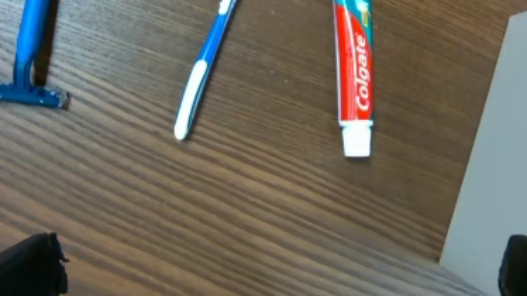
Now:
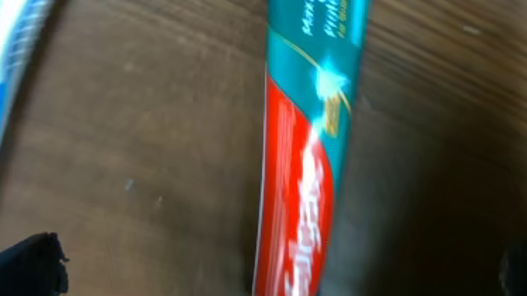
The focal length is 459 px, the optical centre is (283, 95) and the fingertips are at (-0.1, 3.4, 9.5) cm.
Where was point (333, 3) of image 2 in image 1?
out of view
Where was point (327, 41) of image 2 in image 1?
out of view
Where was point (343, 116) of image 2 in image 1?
[369, 18]
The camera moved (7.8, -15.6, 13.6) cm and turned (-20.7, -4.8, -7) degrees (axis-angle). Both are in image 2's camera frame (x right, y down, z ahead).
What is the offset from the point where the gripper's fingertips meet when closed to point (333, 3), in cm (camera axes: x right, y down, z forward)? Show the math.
Same point in image 1: out of view, so can't triangulate
Estimated depth ~ 12.3 cm
Right of the camera = (x - centre x) * depth / focal length = (333 - 283) * 12.3 / 459 = 1.3 cm
Down from the camera = (y - centre y) * depth / focal length = (3 - 95) * 12.3 / 459 = -2.5 cm
From the fingertips = (right, down, depth) - fingertips = (1.3, -2.5, 12.3) - (-0.1, 3.4, 9.5) = (1.4, -5.9, 2.8) cm
Would the fingertips close on that exact spot? no
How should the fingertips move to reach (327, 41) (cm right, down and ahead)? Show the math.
Same point in image 1: out of view, so can't triangulate
Estimated depth ~ 12.5 cm
Right of the camera = (x - centre x) * depth / focal length = (327 - 283) * 12.5 / 459 = 1.2 cm
Down from the camera = (y - centre y) * depth / focal length = (41 - 95) * 12.5 / 459 = -1.5 cm
From the fingertips = (right, down, depth) - fingertips = (1.2, -1.5, 12.5) - (-0.1, 3.4, 9.5) = (1.3, -4.9, 3.0) cm
Would the fingertips close on that exact spot? no
